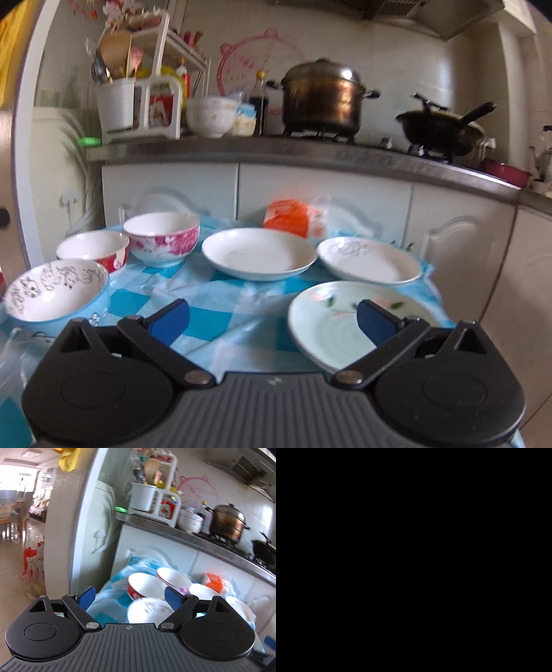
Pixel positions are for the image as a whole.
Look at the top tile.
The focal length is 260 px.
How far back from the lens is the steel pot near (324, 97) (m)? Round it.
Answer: 0.64
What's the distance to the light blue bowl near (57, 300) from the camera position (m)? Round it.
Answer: 0.21
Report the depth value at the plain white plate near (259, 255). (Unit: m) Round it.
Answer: 0.44
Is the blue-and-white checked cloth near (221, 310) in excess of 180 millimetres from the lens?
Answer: yes
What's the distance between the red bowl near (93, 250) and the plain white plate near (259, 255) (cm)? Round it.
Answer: 28
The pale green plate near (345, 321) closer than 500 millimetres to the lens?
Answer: yes
